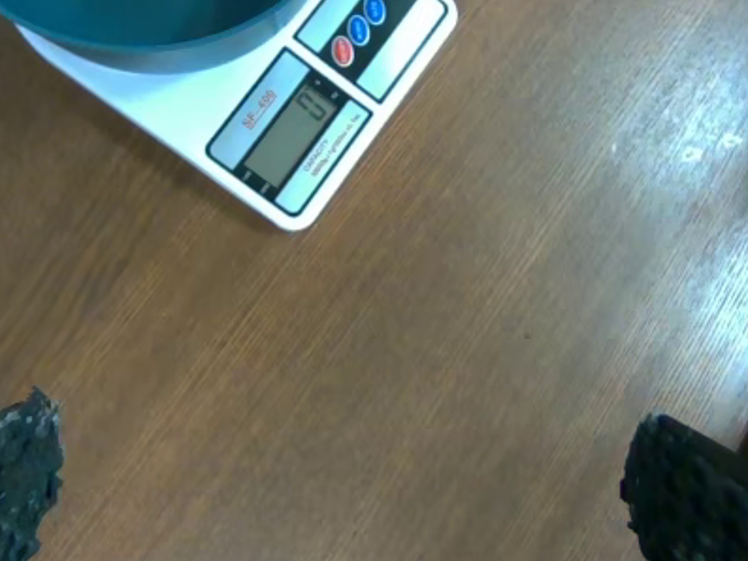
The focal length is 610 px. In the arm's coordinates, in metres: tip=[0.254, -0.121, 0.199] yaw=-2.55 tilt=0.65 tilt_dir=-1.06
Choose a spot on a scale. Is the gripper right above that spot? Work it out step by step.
Scale: pixel (270, 119)
Going straight down, the gripper lands at: (324, 374)
Gap right in the image ≈ -0.030 m
Gap up in the image ≈ 0.122 m
Image right, in the arm's axes = (cos(yaw), sin(yaw)) = (cos(-2.55), sin(-2.55)) = (-0.830, -0.558)
Image up, in the arm's axes = (-sin(yaw), cos(yaw)) = (0.558, -0.830)
Move = gap right * image right + gap up * image up = -0.030 * (-0.830, -0.558) + 0.122 * (0.558, -0.830) = (0.093, -0.085) m
Goal = tip + move = (0.254, -0.121) + (0.093, -0.085) = (0.347, -0.206) m
Distance to move = sqrt(0.093^2 + (-0.085)^2) = 0.126 m
Lined up (within 0.02 m)? 0.126 >= 0.02, so no
